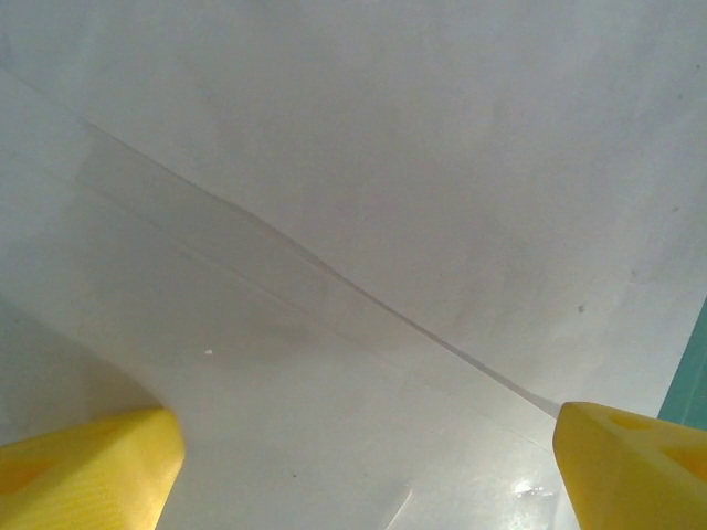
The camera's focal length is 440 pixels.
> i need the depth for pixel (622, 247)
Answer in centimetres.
11.3
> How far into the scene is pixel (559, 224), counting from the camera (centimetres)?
10.4
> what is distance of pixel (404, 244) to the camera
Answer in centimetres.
9.3
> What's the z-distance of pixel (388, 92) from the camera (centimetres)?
8.1
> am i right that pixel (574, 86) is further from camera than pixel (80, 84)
Yes
